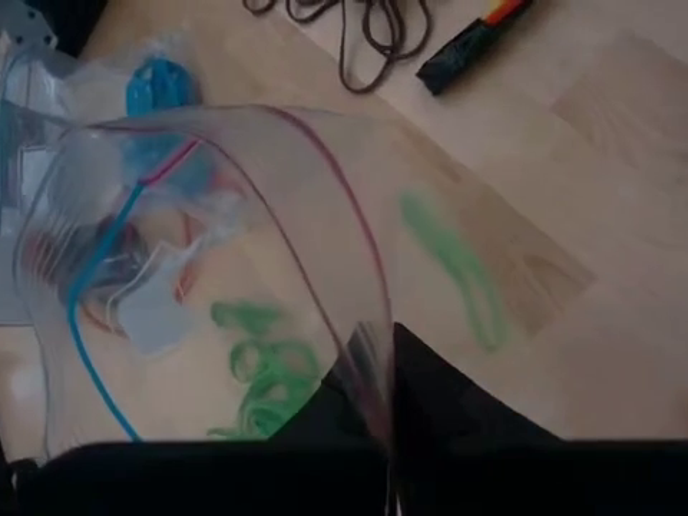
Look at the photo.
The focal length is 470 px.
[request] In three-dimensional space, how far apart are point (x=561, y=370) and point (x=158, y=278)? Roughly is fine.
[reply] 27 cm
[request] In three-dimensional space, how far apart are point (x=274, y=317) and point (x=521, y=204)? Roughly is fine.
[reply] 15 cm
[request] In three-dimensional space, how far apart are point (x=409, y=92) and point (x=406, y=27)? Roughly is fine.
[reply] 4 cm
[request] For this image, determine the depth of point (x=521, y=204). Roughly is fine.
[reply] 21 cm
